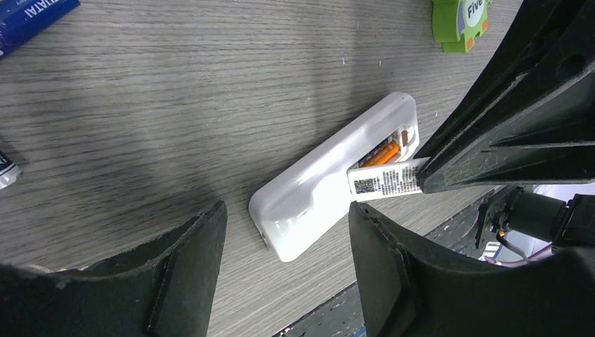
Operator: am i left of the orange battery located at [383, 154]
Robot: yes
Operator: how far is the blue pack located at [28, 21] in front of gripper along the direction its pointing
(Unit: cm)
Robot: ~0.6 cm
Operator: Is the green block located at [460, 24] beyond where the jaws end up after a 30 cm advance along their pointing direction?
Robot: no
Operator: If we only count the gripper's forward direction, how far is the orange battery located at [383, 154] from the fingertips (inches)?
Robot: ~1.9 in
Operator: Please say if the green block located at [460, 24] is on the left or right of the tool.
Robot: right
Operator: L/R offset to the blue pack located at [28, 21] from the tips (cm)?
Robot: left: 7.4 cm
